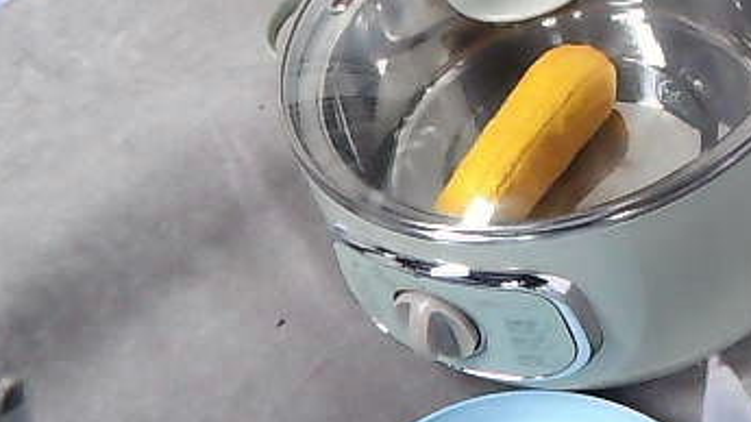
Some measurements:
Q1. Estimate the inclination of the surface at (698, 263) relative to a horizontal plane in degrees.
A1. 87 degrees

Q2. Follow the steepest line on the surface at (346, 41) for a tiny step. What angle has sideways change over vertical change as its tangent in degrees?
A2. 37 degrees

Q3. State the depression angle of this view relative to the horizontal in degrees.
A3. 47 degrees

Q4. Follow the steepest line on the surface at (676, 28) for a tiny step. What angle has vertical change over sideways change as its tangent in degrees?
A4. 65 degrees

